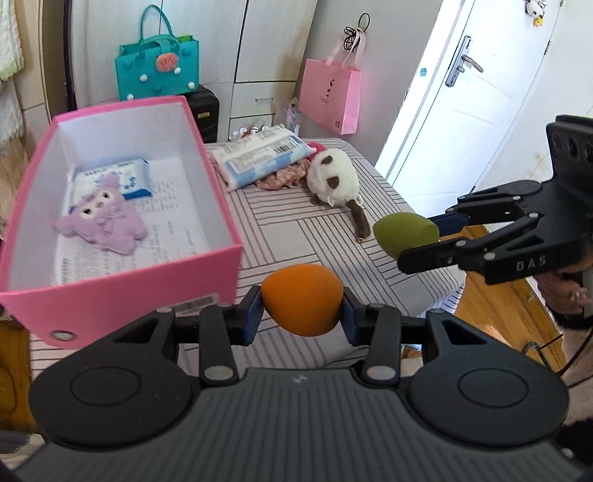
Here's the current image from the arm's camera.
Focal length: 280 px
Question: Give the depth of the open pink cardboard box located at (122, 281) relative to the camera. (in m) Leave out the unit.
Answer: 0.151

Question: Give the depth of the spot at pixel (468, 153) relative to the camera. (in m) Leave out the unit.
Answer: 1.187

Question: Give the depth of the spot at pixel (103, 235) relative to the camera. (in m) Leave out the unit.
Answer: 0.252

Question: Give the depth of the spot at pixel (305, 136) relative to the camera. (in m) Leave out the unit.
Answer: 1.325

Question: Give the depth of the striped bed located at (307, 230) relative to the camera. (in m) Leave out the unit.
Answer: 0.374

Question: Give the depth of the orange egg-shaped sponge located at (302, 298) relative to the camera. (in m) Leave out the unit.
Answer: 0.133

